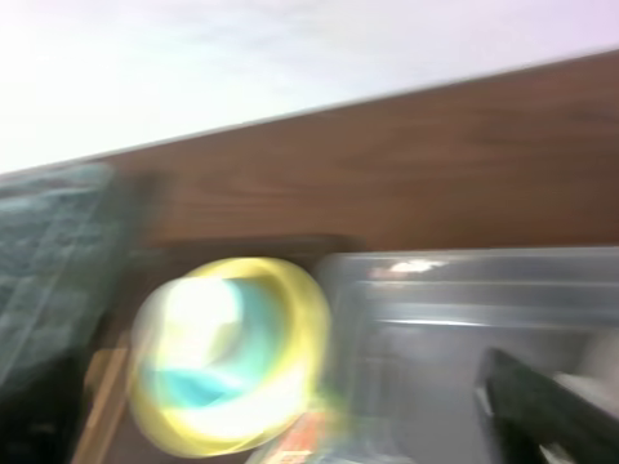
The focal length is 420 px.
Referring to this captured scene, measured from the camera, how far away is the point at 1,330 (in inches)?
18.31

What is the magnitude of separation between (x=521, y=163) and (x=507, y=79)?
0.119 metres

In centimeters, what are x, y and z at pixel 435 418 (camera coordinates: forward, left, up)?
(31.2, -9.1, -13.6)

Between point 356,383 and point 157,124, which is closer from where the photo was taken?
point 356,383

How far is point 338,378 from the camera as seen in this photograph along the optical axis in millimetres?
349

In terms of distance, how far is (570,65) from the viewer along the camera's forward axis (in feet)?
1.454

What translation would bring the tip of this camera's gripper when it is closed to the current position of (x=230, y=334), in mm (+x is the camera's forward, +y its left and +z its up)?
(222, 54, -44)

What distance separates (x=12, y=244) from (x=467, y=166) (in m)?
0.572

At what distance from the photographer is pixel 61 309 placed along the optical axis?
44.0 cm

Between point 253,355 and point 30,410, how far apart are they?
282mm

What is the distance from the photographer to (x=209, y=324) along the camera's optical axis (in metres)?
0.329

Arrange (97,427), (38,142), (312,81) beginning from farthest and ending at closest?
1. (38,142)
2. (312,81)
3. (97,427)

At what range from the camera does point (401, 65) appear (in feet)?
1.558

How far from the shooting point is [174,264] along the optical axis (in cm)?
50.1

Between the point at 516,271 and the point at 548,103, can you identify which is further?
the point at 548,103

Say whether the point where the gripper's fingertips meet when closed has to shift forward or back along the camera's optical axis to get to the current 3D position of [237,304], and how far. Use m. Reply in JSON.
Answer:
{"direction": "forward", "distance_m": 0.240}

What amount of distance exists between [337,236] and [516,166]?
18.0 cm

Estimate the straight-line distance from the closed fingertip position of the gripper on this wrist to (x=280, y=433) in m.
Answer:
0.279

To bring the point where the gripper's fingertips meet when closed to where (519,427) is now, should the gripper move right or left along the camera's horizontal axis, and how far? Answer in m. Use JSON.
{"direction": "right", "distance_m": 0.047}

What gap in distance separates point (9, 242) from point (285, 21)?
1.505 feet

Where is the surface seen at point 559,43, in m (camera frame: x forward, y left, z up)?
(0.427, -0.245, 0.187)

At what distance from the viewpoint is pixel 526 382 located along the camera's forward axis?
79 millimetres

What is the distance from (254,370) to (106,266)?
0.255 m

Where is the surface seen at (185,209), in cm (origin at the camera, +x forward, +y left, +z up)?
(55.2, 16.8, 3.0)

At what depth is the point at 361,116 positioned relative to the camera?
1.706ft

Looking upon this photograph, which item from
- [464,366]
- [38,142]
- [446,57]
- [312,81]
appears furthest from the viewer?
[38,142]
